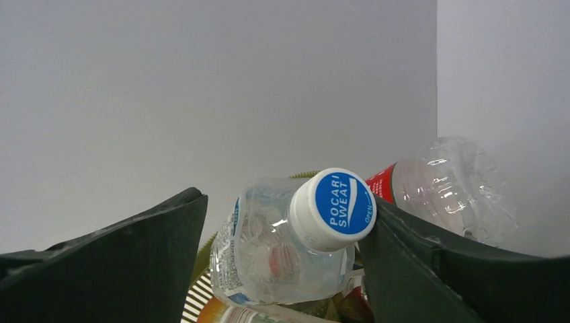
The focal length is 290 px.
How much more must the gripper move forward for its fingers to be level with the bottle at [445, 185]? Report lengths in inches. 0.3
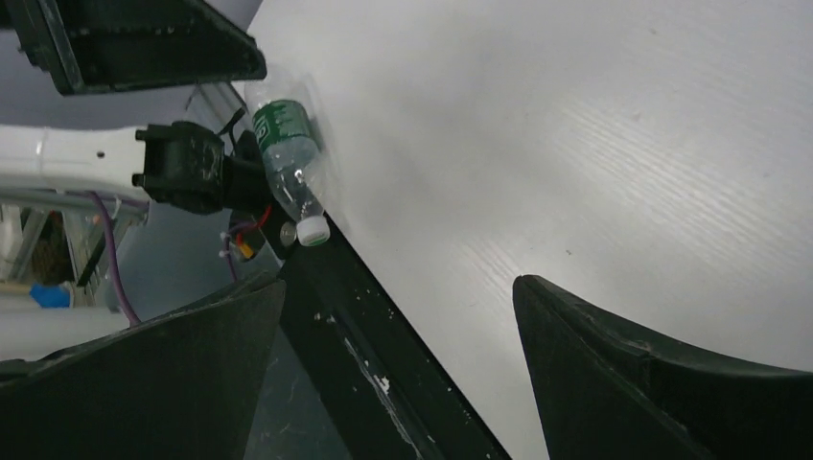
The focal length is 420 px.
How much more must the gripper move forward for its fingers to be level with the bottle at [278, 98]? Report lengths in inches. 13.3
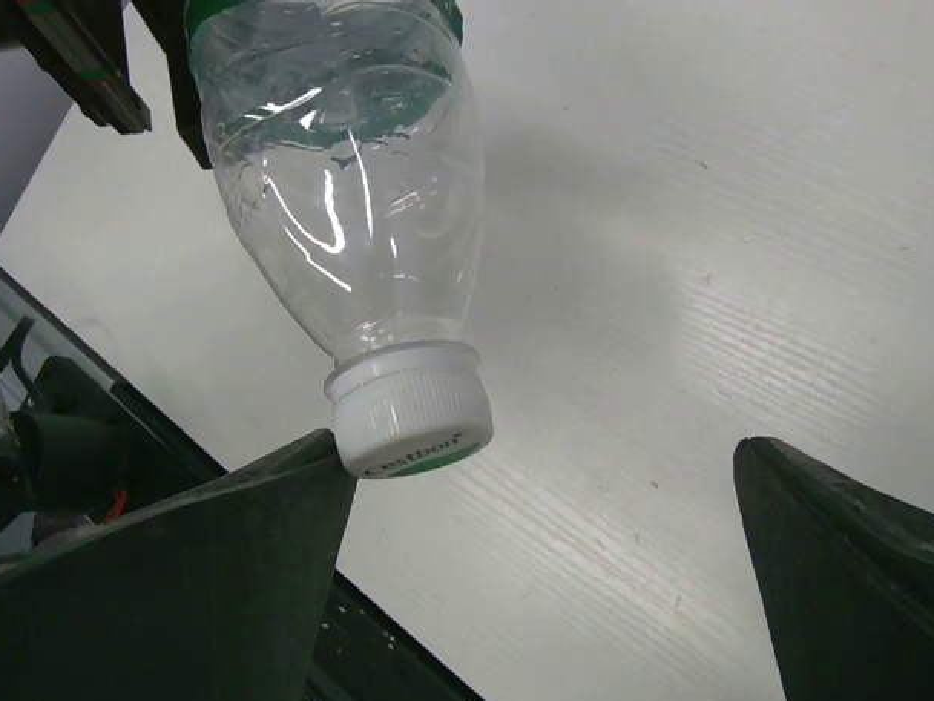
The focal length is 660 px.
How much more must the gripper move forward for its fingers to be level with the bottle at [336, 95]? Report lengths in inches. 2.1
